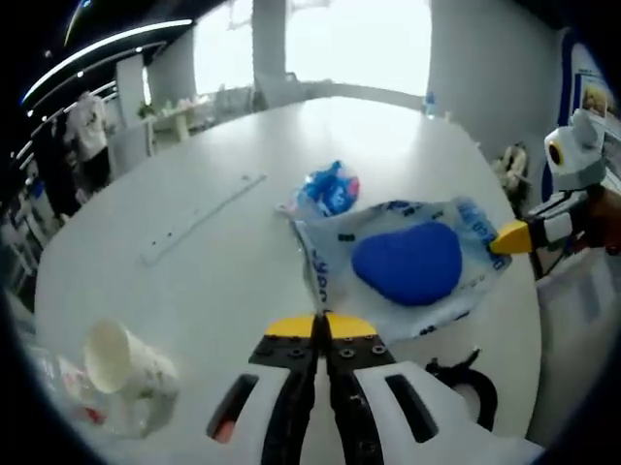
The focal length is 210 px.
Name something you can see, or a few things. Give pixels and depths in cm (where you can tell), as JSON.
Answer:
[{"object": "white paper cup", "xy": [120, 358]}, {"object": "black cable", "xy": [466, 373]}, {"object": "blue tissue packet", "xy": [330, 190], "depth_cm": 33.7}, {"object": "clear printed plastic bag", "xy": [455, 241]}, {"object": "white table", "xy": [184, 280], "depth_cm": 21.3}]

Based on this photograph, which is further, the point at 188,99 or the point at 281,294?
the point at 188,99

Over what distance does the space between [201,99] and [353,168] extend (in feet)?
10.81

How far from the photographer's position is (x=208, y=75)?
2626mm

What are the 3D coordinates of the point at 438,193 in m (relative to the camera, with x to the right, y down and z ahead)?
(0.249, -0.071, 0.375)

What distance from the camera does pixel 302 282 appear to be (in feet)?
0.73

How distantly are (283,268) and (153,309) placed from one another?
178 millimetres

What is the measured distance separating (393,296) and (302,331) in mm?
84

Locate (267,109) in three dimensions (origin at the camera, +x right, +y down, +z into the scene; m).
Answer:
(-0.322, -0.734, 1.111)

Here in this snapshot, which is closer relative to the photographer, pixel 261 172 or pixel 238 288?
pixel 238 288

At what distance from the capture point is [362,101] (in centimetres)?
152.3

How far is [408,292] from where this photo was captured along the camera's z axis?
13.9 cm

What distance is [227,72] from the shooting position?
247.2 cm

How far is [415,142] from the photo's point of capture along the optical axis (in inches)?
24.93

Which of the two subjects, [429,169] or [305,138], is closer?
[429,169]

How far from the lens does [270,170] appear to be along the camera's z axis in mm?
425

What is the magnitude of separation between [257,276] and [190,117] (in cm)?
325.8

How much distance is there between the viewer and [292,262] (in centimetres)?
24.4
